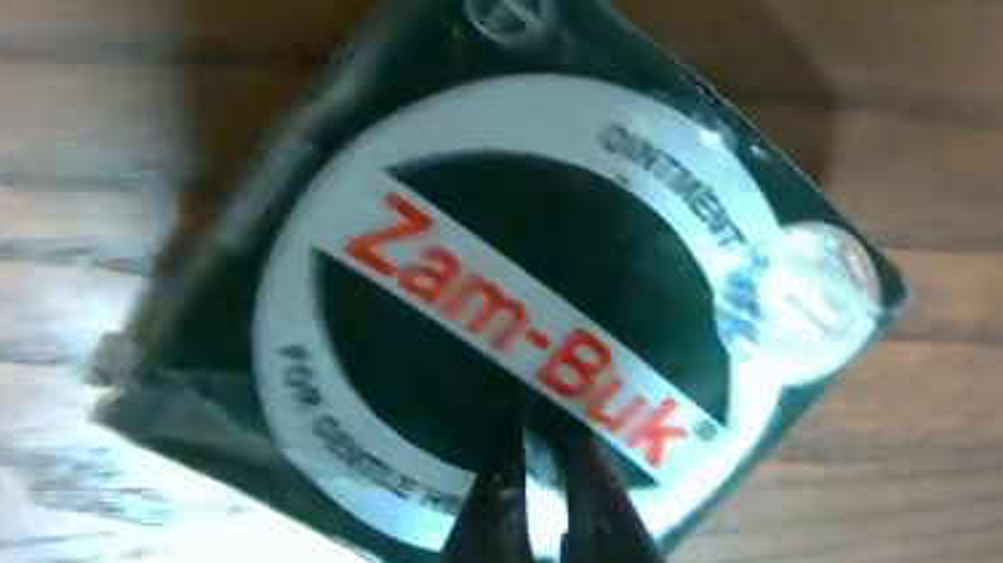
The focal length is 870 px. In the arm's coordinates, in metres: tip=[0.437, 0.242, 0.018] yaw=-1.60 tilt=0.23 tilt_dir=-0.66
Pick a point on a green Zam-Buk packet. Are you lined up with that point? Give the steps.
Green Zam-Buk packet: at (513, 324)
Spot straight below the gripper: (492, 409)
Offset right in the image ≈ 0.000 m
Offset up in the image ≈ 0.021 m
Image right, in the arm's axes = (cos(yaw), sin(yaw)) = (cos(-1.60), sin(-1.60)) = (-0.029, -1.000)
Image up, in the arm's axes = (-sin(yaw), cos(yaw)) = (1.000, -0.029)
Move = offset right * image right + offset up * image up = 0.000 * (-0.029, -1.000) + 0.021 * (1.000, -0.029) = (0.021, -0.001) m
Target = tip + move = (0.437, 0.242) + (0.021, -0.001) = (0.458, 0.241) m
Length of the move = sqrt(0.021^2 + (-0.001)^2) = 0.021 m
Lined up (within 0.02 m)? 0.021 >= 0.02, so no
